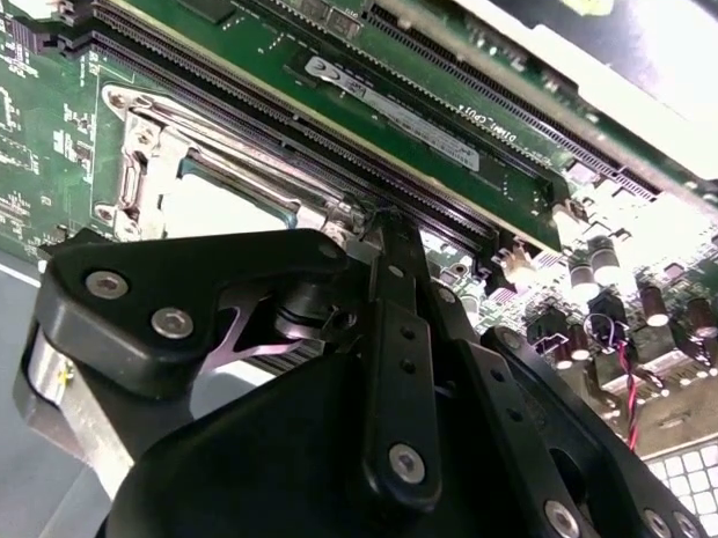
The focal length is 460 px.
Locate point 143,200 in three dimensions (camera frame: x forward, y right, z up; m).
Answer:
(0.167, -0.079, 0.025)

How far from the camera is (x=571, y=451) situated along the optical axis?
9.9 cm

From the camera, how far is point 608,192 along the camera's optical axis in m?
0.132

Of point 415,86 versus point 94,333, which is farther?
point 415,86

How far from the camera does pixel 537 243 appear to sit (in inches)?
4.33

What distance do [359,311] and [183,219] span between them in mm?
90

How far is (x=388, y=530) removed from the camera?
6.2 centimetres

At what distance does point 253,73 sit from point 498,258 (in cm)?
8.8

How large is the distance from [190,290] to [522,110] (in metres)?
0.087

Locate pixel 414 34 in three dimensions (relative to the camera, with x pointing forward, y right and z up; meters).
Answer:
(0.104, 0.013, 0.054)

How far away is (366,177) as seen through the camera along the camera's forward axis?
143 millimetres

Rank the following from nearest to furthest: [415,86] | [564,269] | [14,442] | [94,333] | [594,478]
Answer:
[94,333] → [594,478] → [415,86] → [564,269] → [14,442]

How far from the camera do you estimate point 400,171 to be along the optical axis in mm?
138

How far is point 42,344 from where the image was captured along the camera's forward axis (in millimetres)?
75

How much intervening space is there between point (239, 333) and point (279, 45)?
0.068 m

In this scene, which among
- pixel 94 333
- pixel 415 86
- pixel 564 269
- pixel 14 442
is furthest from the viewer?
pixel 14 442

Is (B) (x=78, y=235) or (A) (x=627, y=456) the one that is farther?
(B) (x=78, y=235)

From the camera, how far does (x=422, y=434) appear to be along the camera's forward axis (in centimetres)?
7.1

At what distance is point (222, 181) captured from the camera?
154mm

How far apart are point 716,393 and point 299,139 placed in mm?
156

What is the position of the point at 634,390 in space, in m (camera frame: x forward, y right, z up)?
(0.146, 0.088, -0.039)

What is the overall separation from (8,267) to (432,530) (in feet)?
0.783
